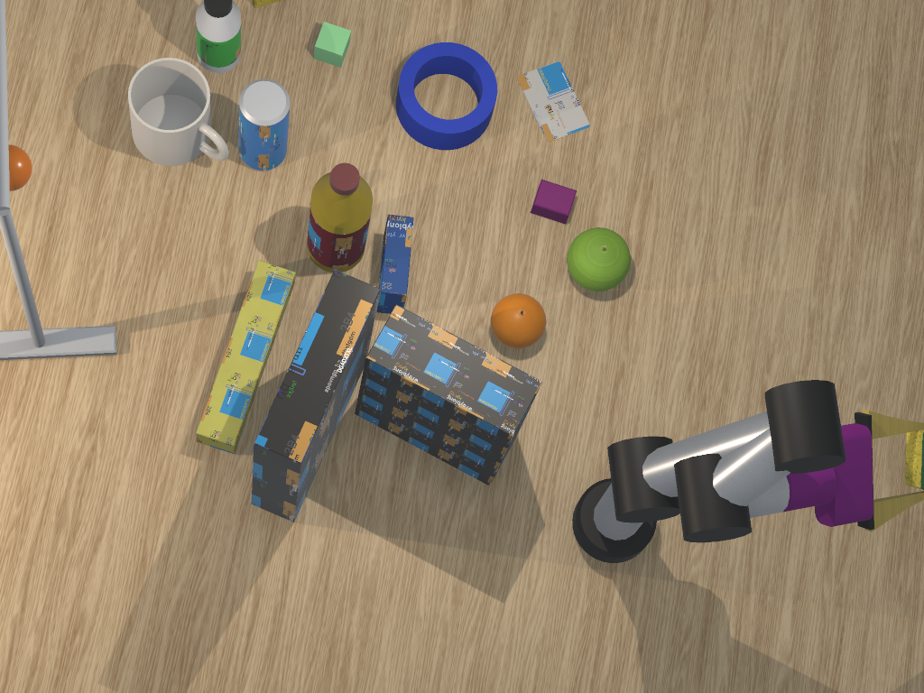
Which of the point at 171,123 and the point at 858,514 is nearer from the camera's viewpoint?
the point at 858,514

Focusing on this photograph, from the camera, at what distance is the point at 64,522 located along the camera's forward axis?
230.0 centimetres

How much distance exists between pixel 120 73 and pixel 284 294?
1.066 ft

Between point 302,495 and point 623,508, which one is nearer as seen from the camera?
point 623,508

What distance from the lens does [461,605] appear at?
2.316m

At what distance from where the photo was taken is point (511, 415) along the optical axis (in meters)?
2.167

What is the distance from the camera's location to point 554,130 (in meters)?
2.485

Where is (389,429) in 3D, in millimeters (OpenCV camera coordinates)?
(-77, 88, 2353)

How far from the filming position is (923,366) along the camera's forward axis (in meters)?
2.446

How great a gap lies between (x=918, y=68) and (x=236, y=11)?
787 millimetres

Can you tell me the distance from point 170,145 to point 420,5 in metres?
0.346

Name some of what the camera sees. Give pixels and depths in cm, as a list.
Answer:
- bottle (218, 34): 237.5 cm
- box (313, 395): 210.6 cm

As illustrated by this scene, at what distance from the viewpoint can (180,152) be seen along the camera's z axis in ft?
7.861

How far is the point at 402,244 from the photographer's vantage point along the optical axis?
2.355 meters

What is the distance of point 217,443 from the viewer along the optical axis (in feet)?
7.601

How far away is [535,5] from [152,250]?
0.523 metres

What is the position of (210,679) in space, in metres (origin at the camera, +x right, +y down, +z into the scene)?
(-0.257, 0.339, 2.267)

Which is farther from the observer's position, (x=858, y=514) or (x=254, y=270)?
(x=254, y=270)
